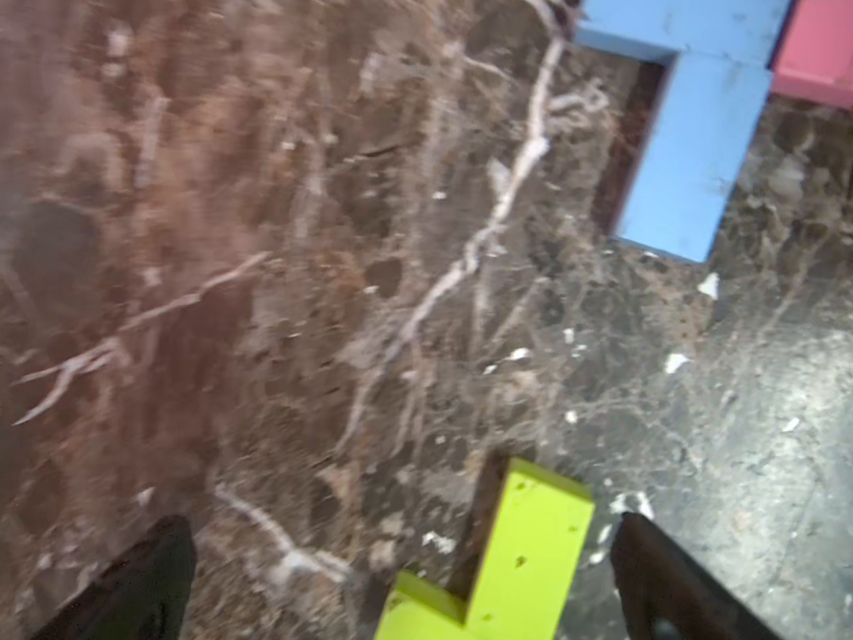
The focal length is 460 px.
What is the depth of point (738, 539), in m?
0.163
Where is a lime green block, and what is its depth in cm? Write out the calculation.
Position in the image: (544, 514)
Opposite edges: (486, 550), (573, 575)
Apparent size = sqrt((573 - 486)**2 + (575 - 550)**2) = 91 px
Physical size ~ 3.1 cm
Depth = focal length * physical size / apparent size = 460 * 3.1 / 91 = 15.7 cm
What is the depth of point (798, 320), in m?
0.158
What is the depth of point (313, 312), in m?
0.203
